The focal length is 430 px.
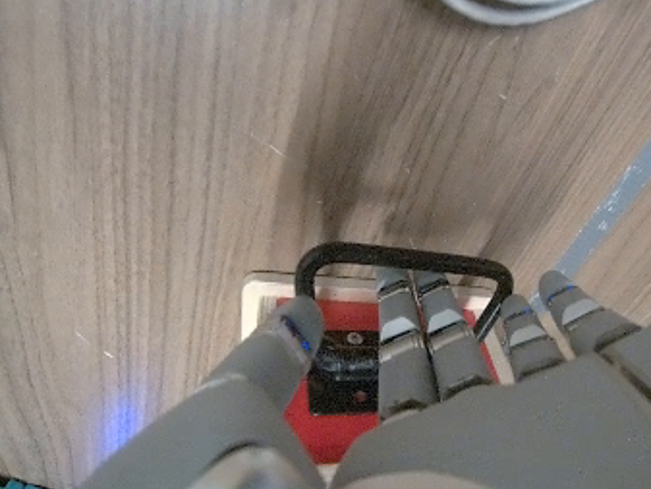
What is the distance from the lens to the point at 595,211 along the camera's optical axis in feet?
0.72

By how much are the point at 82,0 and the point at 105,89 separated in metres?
0.03

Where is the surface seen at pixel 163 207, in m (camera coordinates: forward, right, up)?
(0.213, -0.069, 0.014)

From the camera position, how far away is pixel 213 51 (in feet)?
0.58

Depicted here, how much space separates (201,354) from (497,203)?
188mm

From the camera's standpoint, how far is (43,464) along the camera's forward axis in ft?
1.06

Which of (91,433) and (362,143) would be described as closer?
(362,143)

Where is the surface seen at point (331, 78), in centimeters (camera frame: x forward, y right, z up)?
(18.0, 0.4, 6.0)

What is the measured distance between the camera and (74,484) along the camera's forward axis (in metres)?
0.34

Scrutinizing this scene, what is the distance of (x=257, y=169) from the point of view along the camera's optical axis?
0.20 meters

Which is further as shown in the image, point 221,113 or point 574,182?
point 574,182

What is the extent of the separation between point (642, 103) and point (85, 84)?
0.23 metres

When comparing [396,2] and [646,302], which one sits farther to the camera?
[646,302]

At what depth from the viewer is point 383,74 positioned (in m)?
0.18

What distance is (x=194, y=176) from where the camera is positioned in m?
0.20

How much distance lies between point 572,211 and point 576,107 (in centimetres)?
5.7

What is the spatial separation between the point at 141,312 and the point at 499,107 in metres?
0.20

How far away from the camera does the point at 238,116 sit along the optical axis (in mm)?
190

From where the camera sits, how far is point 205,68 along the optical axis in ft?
0.59

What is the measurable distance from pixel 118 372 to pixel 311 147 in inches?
6.83

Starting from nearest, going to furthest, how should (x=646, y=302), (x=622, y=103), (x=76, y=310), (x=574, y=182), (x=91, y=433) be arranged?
(x=622, y=103)
(x=574, y=182)
(x=76, y=310)
(x=646, y=302)
(x=91, y=433)

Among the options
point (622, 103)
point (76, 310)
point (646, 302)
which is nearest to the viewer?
point (622, 103)

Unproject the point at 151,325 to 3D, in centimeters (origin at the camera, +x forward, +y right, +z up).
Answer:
(25.4, -9.0, -4.2)
